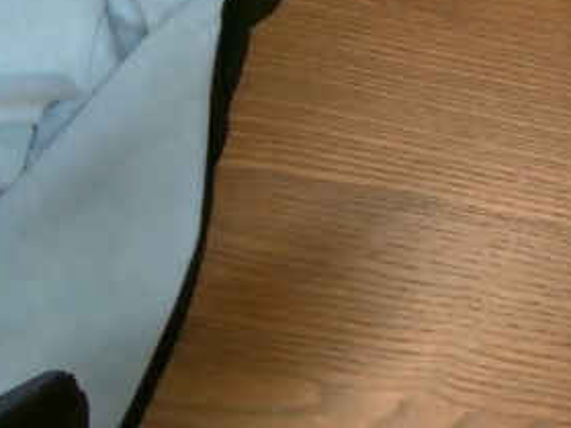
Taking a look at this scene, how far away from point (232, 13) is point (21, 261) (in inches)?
5.00

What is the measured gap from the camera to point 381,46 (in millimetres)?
298

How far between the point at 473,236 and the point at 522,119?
59 millimetres

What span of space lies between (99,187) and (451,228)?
0.148 metres

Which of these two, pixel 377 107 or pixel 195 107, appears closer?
pixel 195 107

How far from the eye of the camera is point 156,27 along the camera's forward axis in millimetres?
272

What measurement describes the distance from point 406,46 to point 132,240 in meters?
0.145

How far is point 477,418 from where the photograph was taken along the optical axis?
11.50 inches

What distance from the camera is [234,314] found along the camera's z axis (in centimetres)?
29.8

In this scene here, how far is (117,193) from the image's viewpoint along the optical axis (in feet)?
0.907

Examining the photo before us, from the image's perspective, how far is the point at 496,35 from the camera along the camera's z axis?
296 mm

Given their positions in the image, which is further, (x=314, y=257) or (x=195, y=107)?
(x=314, y=257)

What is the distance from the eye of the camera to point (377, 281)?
0.296 m

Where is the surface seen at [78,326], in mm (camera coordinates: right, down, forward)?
(-78, 43, 278)

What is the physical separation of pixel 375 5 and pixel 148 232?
0.141 meters

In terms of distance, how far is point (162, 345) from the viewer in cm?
28.7

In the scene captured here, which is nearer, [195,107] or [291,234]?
[195,107]

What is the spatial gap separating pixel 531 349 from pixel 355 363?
0.080 m

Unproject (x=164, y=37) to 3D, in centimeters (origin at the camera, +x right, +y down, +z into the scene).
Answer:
(-4.6, -7.0, 27.1)

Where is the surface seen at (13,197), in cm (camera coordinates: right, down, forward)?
(-10.2, -0.7, 27.7)

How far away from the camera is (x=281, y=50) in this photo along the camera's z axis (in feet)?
0.984
